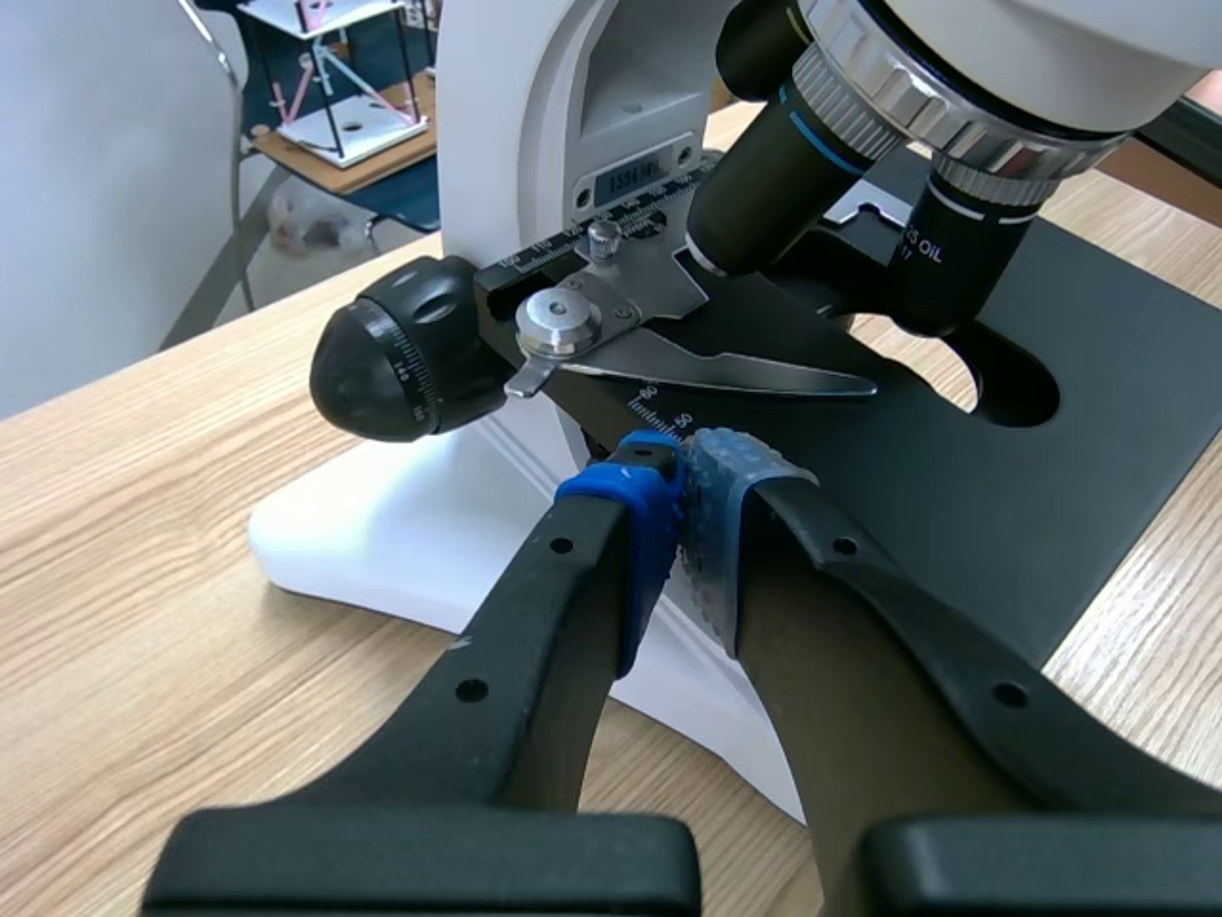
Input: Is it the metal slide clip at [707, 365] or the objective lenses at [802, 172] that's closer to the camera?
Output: the objective lenses
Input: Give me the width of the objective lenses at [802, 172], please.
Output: Close to 2.0 cm.
